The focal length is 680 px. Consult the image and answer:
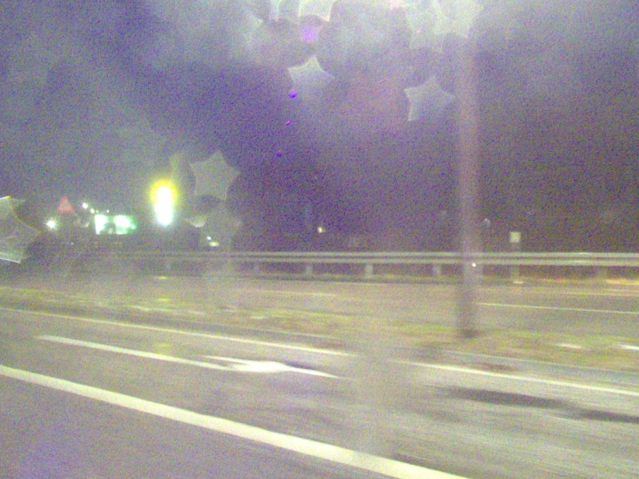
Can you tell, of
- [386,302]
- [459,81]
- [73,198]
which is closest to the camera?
[459,81]

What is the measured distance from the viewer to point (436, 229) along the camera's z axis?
24.5m

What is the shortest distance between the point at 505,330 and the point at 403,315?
7.72 ft

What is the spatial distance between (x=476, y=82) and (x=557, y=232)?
13.1 metres

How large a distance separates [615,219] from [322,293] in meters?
9.67

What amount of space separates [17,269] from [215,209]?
4671 cm

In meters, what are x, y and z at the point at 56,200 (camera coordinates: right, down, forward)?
(-10.71, -1.52, 26.89)

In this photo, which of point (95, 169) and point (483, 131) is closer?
point (483, 131)

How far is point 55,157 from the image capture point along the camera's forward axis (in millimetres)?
26834

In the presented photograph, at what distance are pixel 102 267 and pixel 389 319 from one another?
80.6ft

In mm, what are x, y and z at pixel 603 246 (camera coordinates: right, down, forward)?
(7900, 152, 19972)

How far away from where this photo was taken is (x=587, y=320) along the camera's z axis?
10310 mm

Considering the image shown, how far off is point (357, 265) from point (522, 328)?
508 inches

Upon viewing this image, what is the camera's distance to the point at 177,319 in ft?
32.4

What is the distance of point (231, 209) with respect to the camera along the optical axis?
73.3 metres

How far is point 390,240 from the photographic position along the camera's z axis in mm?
27462

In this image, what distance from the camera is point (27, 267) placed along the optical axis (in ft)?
95.6

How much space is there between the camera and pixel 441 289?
16061 millimetres

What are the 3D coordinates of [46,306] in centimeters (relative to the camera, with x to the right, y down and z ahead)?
(-491, 118, 1196)

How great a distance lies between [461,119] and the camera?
8.41 metres

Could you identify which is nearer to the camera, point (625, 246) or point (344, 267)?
point (625, 246)

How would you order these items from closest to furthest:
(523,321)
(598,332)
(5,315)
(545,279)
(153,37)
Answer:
(153,37) < (598,332) < (523,321) < (5,315) < (545,279)

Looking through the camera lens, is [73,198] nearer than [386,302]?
No
